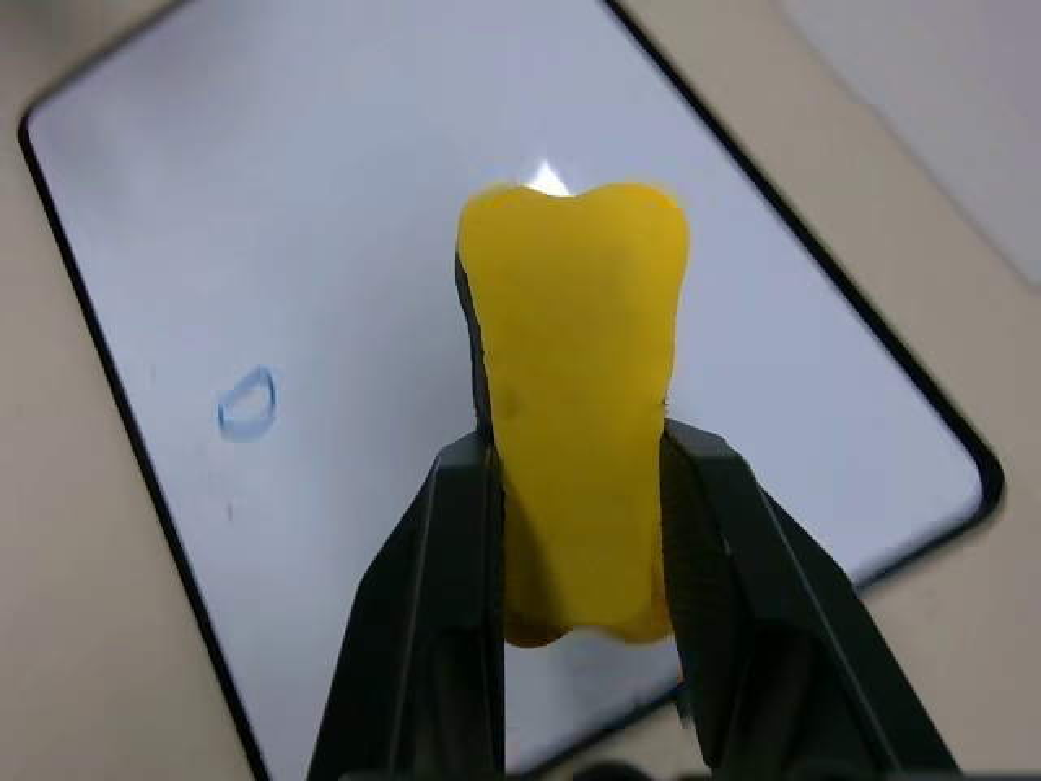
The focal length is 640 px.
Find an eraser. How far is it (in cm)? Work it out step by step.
Location: (578, 472)
Edges: (573, 196), (573, 628)
Size in the image = 628 - 196 = 432 px
Physical size ~ 6.3 cm
Distance from the camera = focal length * physical size / size in the image = 640 * 6.3 / 432 = 9.3 cm
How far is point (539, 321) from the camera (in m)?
0.092
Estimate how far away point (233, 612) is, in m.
0.187
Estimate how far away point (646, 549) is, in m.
0.091
